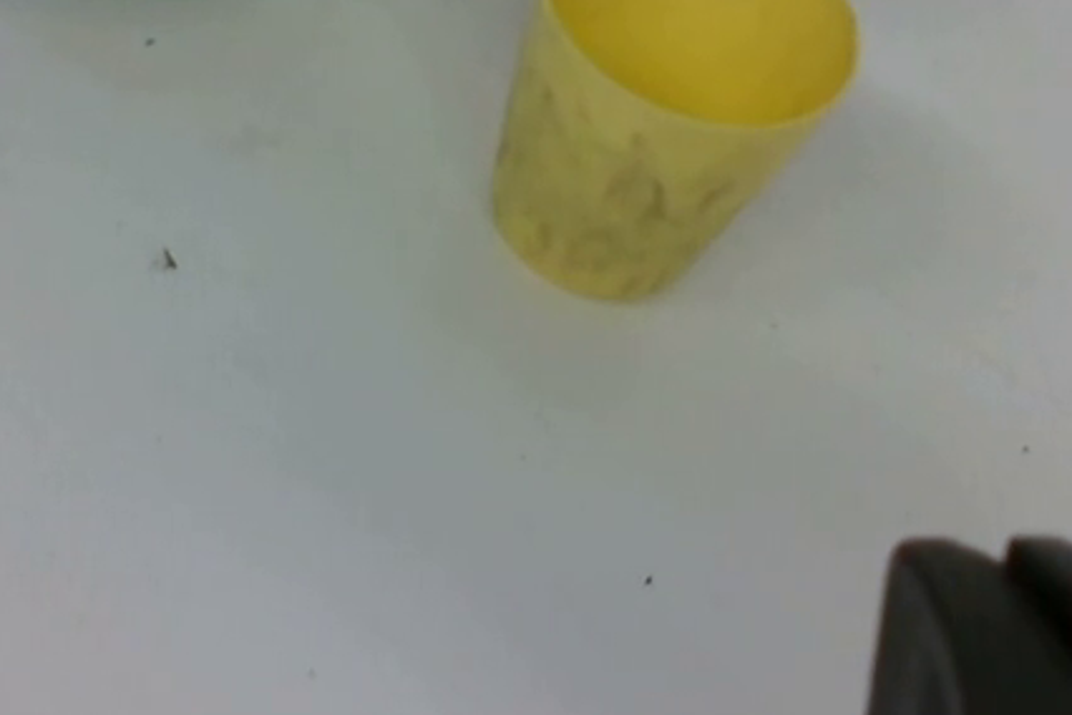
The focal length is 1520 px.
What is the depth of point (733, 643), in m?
0.353
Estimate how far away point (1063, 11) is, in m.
0.517
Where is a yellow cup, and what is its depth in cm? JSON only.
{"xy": [690, 44], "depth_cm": 39.8}
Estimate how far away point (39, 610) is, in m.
0.324
